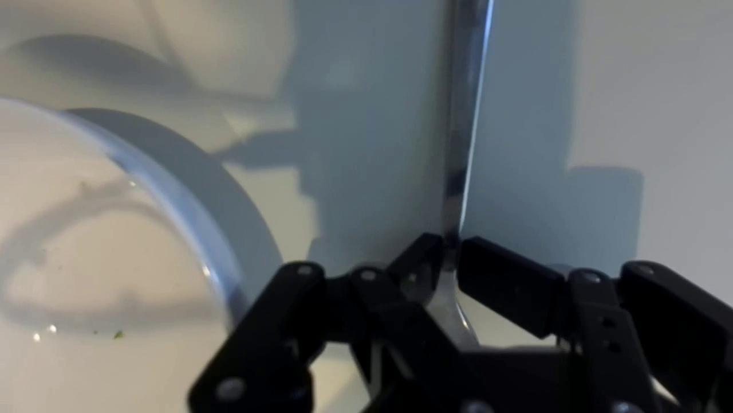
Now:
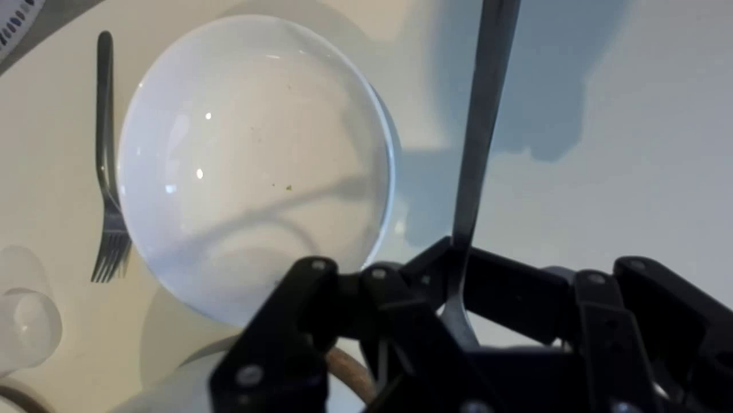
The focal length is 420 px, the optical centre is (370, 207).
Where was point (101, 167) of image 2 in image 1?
out of view
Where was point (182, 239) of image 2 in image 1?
out of view
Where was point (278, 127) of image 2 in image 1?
[85, 244]
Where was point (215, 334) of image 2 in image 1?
out of view
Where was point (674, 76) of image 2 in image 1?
[675, 90]
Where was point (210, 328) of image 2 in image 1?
out of view
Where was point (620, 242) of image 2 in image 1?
hidden
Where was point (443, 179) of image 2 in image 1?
hidden
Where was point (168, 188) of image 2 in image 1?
out of view
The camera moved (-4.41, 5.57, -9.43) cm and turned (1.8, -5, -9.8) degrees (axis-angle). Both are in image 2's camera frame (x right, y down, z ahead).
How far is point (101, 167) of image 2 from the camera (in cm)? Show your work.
Same point in image 1: out of view, so can't triangulate
Depth: about 33.8 cm
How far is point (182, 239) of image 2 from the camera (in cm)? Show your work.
Same point in image 1: out of view, so can't triangulate
Depth: about 27.9 cm
